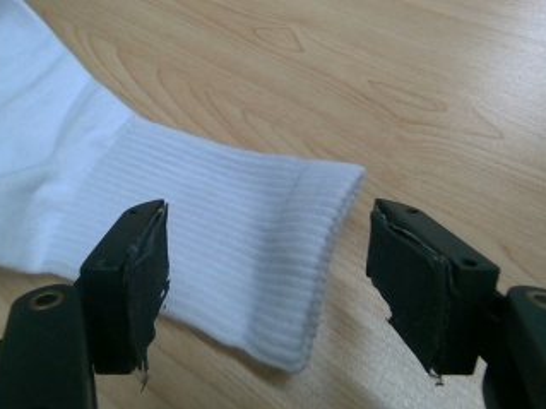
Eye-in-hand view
more remote of pixel (296, 31) and the ribbed cuff at pixel (235, 213) = pixel (296, 31)
Euclidean distance pixel (81, 88) to the ribbed cuff at pixel (235, 213) (millimetres) = 102
pixel (136, 156) depth (millimetres) = 147
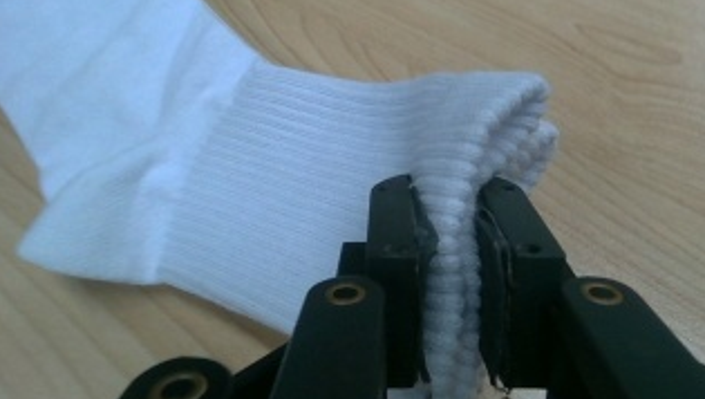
more remote of the sock at pixel (70, 43) and the ribbed cuff at pixel (453, 301) = sock
Euclidean distance the ribbed cuff at pixel (453, 301) to the sock at pixel (70, 43) (millimetres) = 194
pixel (113, 288) depth (millimetres) = 158
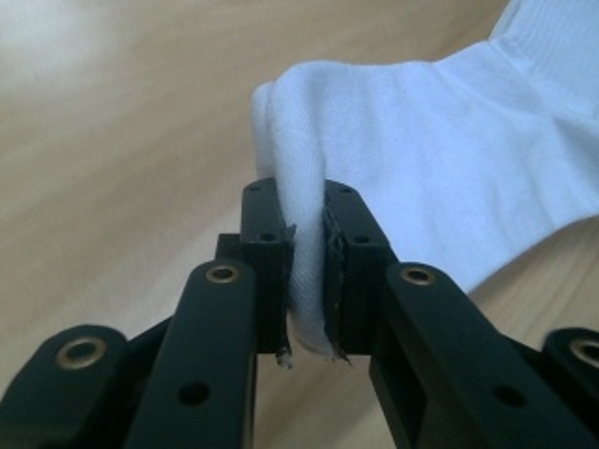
more remote of the sock at pixel (435, 176) and pixel (513, 264) = pixel (513, 264)
Euclidean distance pixel (379, 116) to the sock at pixel (435, 176) (millimetres) = 28
pixel (42, 300) depth (millimetres) = 139
